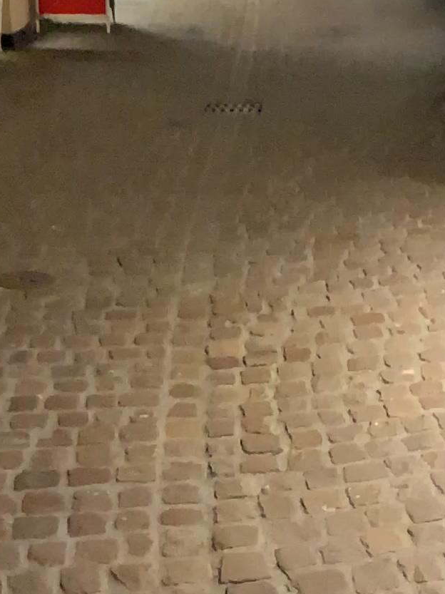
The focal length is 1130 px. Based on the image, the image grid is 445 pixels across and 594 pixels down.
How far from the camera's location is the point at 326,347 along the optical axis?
3.31 m

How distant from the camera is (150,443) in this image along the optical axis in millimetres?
2803

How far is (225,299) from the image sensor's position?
374 centimetres

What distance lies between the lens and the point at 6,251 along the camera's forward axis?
13.9 ft

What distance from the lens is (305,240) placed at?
4.28 metres

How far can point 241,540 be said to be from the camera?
7.85 ft

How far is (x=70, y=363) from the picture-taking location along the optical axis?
10.7 ft
